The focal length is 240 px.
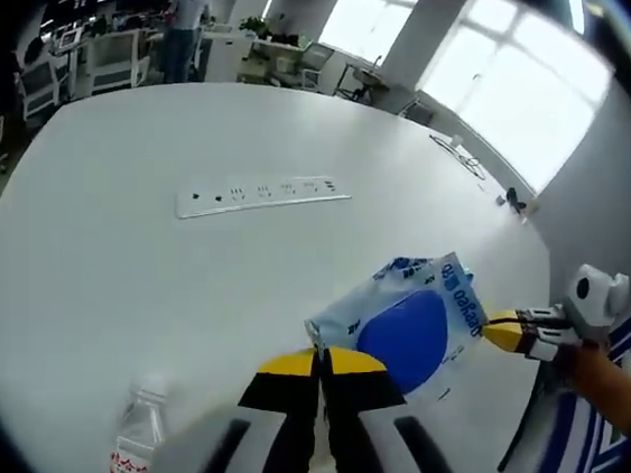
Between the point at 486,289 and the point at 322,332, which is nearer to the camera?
the point at 322,332

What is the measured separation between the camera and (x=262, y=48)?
3677mm

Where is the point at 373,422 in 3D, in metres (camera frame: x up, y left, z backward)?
(-0.054, -0.017, -0.052)

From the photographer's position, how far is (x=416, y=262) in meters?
0.19

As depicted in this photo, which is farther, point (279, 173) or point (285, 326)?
point (279, 173)

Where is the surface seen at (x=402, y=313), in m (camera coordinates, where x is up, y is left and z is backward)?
(-0.054, -0.062, -0.154)

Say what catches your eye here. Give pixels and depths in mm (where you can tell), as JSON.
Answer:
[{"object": "water bottle", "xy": [137, 437]}, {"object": "bench", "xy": [126, 224], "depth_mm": 225}, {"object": "power strip", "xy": [260, 193], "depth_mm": 341}]

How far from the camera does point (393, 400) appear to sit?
0.207 ft

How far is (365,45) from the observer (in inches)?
98.64

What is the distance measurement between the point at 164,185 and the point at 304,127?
1.262 feet

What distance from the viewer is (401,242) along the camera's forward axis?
38.4 centimetres

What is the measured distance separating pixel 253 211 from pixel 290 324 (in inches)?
6.32

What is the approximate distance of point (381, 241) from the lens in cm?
36.6

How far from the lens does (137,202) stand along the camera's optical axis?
251 mm

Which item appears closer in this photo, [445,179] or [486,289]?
[486,289]

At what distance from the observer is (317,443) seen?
0.510 feet

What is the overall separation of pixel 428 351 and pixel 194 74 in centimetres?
299.6

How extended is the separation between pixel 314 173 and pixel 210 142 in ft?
0.67
